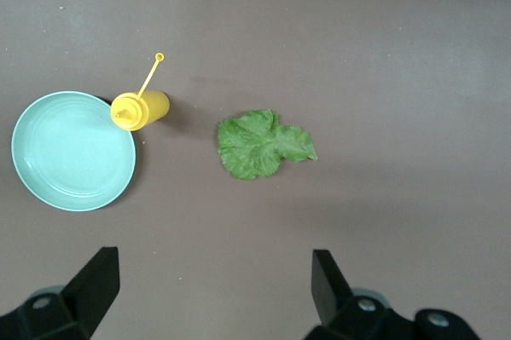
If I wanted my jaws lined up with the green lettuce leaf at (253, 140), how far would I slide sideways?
3.7 cm right
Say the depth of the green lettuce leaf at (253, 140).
54.7 cm
